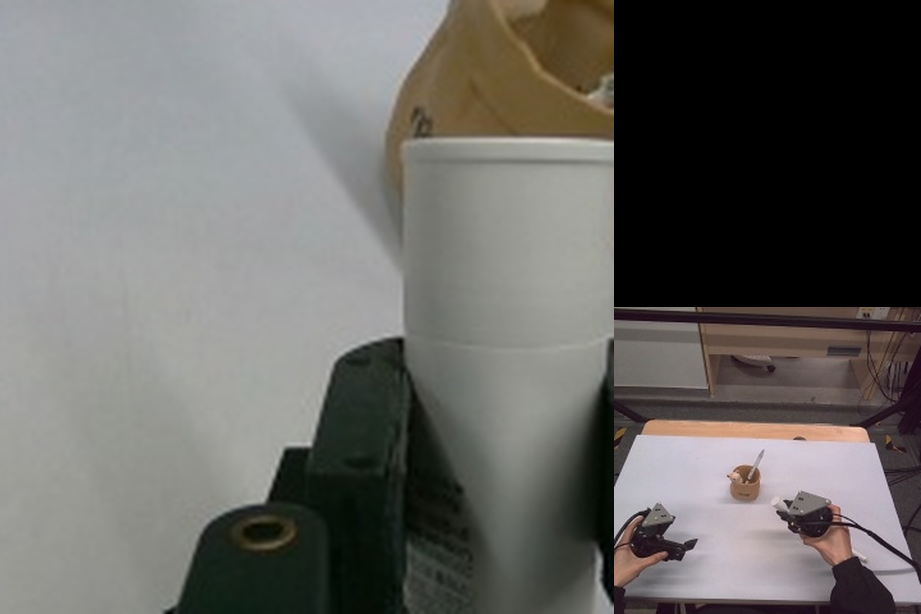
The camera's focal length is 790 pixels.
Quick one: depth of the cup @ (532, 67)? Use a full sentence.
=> The z-distance from the camera to the cup @ (532, 67) is 7.3 inches.
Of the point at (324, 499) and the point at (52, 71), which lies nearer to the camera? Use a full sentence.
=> From the camera's viewpoint, the closer of the point at (324, 499) and the point at (52, 71) is the point at (324, 499).
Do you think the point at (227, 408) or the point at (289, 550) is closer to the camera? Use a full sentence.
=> Of the point at (227, 408) and the point at (289, 550), the camera is closer to the point at (289, 550).
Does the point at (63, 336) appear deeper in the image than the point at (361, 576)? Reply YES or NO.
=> YES
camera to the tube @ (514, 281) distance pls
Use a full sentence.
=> From the lens, the tube @ (514, 281) is about 2.9 inches away.
